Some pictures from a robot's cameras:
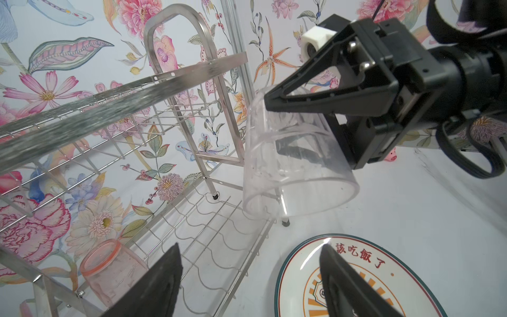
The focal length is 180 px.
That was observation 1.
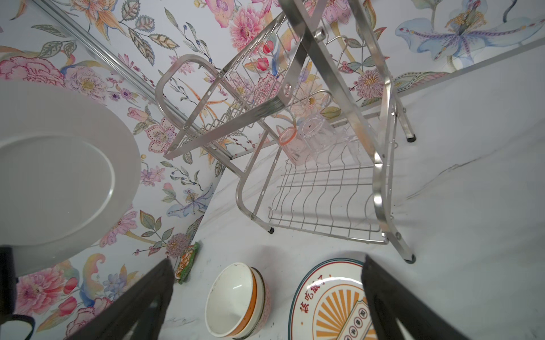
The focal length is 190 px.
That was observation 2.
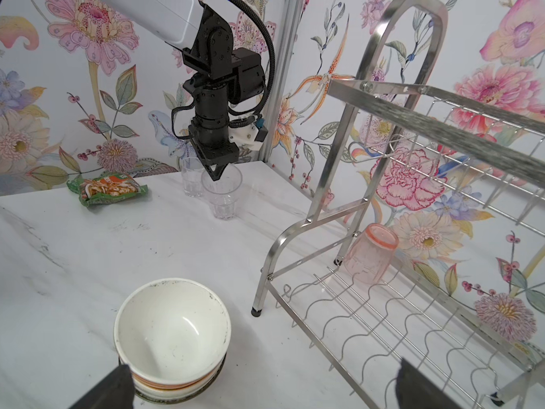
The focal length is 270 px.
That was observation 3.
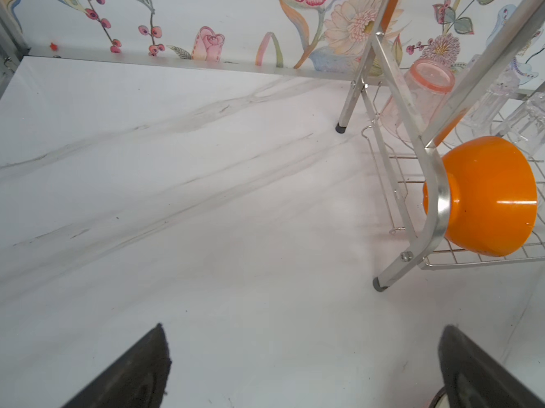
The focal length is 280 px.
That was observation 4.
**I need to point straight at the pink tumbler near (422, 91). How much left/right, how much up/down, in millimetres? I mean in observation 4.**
144 mm to the right and 33 mm up

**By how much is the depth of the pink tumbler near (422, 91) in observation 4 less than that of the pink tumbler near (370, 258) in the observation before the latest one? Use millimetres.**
117 mm

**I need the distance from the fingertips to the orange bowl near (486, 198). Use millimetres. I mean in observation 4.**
approx. 222 mm

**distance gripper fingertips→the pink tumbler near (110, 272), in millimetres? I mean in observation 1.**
approx. 312 mm

